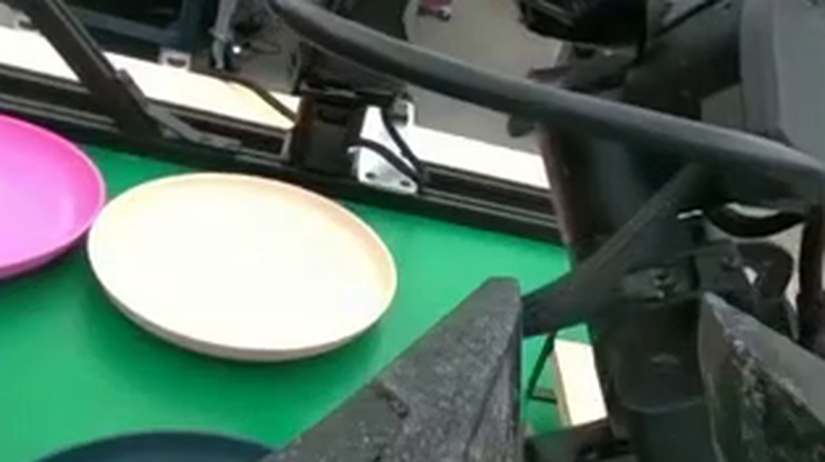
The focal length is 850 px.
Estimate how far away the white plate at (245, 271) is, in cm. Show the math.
True size: about 18.5 cm
Edge pixels: (91, 253), (395, 281)
Size in the image = sqrt((395 - 91)^2 + (281 - 253)^2) = 305 px
Distance from the camera = focal length * true size / size in the image = 850 * 18.5 / 305 = 51.6 cm
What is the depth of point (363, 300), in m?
0.55
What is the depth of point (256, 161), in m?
0.67
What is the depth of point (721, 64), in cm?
22.1
